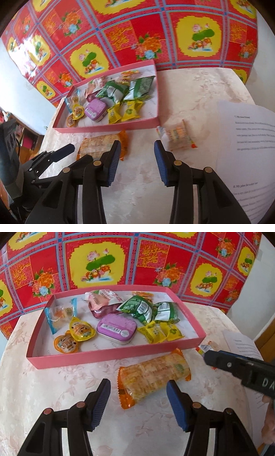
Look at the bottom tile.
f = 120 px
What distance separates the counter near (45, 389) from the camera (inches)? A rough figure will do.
5 inches
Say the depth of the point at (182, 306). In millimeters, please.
231 millimeters
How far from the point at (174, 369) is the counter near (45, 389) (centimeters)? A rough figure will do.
17 centimeters
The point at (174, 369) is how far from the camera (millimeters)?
138 millimeters
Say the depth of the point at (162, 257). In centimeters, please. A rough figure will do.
21 centimeters
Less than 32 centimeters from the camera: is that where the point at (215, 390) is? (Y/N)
Y
